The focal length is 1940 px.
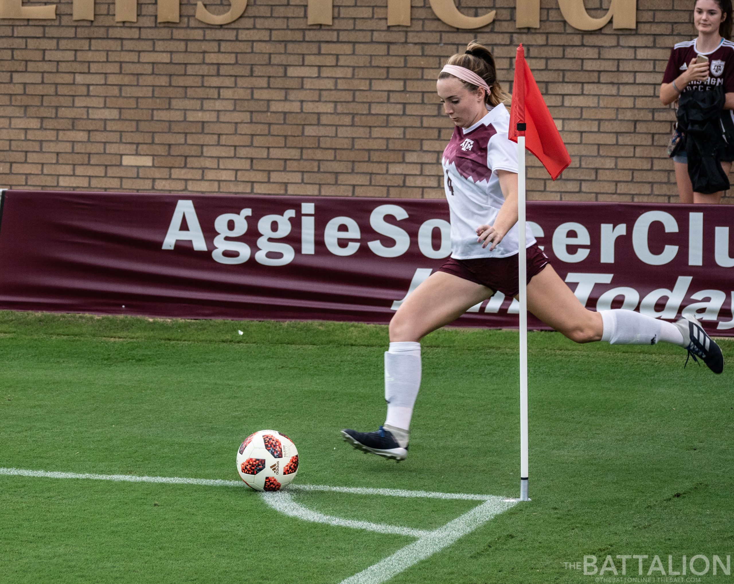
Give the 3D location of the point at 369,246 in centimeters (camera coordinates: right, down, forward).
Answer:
(2, -41, 1714)

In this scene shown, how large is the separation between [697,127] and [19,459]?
9074 millimetres

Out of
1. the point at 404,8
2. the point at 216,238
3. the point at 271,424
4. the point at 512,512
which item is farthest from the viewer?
the point at 404,8

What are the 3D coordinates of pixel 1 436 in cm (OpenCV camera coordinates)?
(-206, 81, 1087)

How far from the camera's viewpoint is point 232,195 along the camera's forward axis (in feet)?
57.2

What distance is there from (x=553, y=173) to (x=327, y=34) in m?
12.3

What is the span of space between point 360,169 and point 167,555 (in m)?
14.6

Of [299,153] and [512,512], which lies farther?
[299,153]

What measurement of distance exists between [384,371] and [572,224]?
2769mm

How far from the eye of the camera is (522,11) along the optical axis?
20656mm

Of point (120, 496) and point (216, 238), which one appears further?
point (216, 238)

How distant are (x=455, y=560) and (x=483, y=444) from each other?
12.5ft

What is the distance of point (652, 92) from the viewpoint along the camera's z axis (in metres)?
20.6

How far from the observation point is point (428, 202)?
16875 millimetres

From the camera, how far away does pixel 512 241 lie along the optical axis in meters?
9.47

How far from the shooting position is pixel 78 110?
22109 mm

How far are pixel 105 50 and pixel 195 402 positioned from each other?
985 cm

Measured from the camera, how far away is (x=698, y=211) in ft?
53.1

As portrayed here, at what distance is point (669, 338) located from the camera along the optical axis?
10180 millimetres

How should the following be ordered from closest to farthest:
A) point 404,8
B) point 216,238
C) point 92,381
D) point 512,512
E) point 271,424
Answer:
point 512,512, point 271,424, point 92,381, point 216,238, point 404,8

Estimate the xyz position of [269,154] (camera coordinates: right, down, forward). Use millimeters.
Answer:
(-1096, -1547, 21734)

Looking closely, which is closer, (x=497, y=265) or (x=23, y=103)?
(x=497, y=265)

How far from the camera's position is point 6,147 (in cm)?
2245
